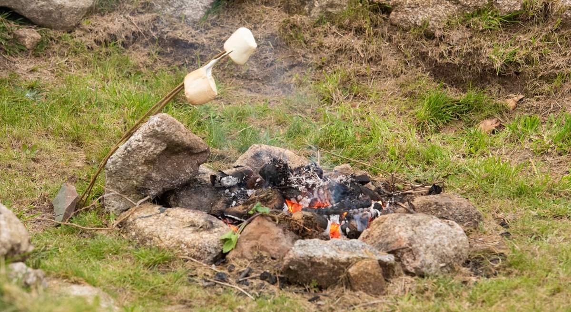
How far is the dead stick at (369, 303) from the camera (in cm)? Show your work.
Endpoints: (352, 306), (389, 300)
Real span ≈ 22.6 cm
Span in the image = √((389 - 352)² + (306 - 300)²) = 37 px
Focal length ≈ 640 px
Distance = focal length · real span / span in the image = 640 · 22.6 / 37 = 390.9 cm
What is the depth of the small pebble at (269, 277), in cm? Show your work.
Endpoints: (260, 274), (277, 281)
Real span ≈ 12.0 cm
Span in the image = √((277 - 260)² + (281 - 274)²) = 18 px
Distance = focal length · real span / span in the image = 640 · 12.0 / 18 = 426.7 cm
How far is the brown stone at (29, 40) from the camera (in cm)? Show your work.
Endpoints: (16, 30), (36, 45)
Real span ≈ 29.2 cm
Span in the image = √((36 - 16)² + (45 - 30)²) = 25 px
Distance = focal length · real span / span in the image = 640 · 29.2 / 25 = 747.5 cm
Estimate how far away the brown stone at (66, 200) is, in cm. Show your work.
Endpoints: (74, 186), (54, 220)
Real span ≈ 30.5 cm
Span in the image = √((74 - 54)² + (220 - 186)²) = 39 px
Distance = focal length · real span / span in the image = 640 · 30.5 / 39 = 500.5 cm
